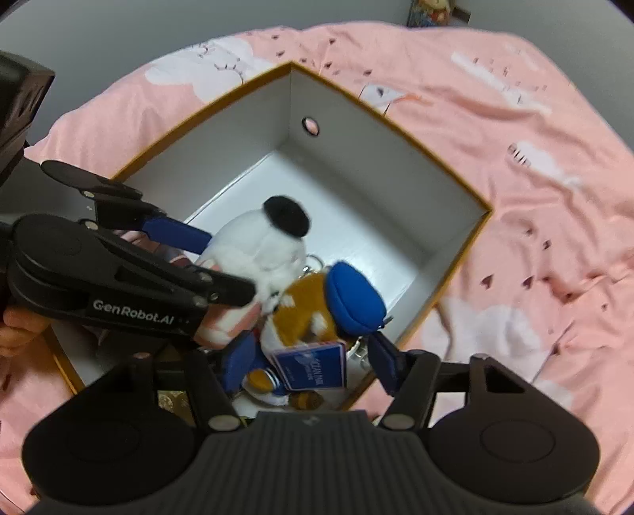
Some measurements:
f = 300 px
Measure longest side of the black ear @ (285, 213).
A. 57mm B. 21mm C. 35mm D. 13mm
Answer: C.
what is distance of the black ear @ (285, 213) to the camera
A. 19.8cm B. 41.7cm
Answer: A.
